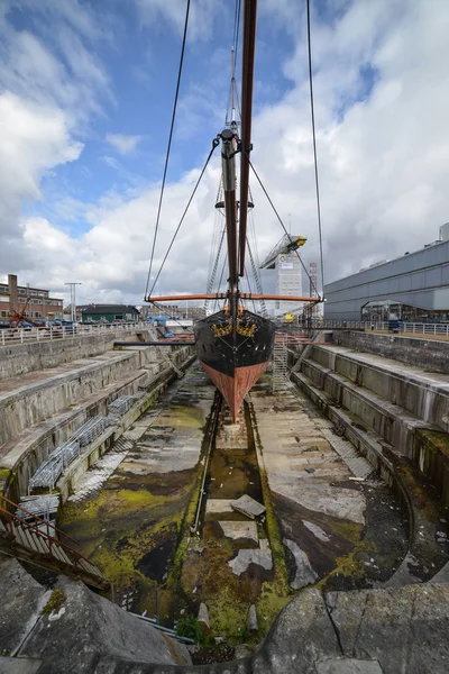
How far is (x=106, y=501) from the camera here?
8.58 meters

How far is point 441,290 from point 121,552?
31.1m

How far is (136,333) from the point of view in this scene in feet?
96.3

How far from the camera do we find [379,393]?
13.4 m

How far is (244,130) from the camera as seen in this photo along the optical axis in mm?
6766

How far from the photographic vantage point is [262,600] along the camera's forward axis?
549 cm

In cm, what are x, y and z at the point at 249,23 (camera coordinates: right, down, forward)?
(44, -544, 477)

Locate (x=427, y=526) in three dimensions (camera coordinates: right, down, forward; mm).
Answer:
(4721, 4407, 6410)

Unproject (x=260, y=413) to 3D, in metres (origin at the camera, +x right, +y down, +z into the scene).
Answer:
(2.20, 4.64, 16.61)

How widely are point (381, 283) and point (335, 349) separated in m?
17.4

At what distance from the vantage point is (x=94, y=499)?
866cm

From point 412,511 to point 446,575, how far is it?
2709mm

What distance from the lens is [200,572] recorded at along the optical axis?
6.16 metres

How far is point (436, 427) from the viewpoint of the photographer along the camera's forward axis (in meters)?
8.87

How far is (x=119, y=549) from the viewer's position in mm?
6859

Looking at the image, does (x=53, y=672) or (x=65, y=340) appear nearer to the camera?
(x=53, y=672)

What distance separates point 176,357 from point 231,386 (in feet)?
64.0

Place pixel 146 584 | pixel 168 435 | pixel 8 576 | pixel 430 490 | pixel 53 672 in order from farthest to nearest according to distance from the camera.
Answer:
pixel 168 435 > pixel 430 490 > pixel 146 584 > pixel 8 576 > pixel 53 672

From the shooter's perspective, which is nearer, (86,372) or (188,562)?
(188,562)

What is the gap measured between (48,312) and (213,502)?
54410 millimetres

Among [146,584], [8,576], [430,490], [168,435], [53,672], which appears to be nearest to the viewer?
[53,672]

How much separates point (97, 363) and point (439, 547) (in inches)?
633

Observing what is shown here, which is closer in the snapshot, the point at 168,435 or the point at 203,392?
the point at 168,435
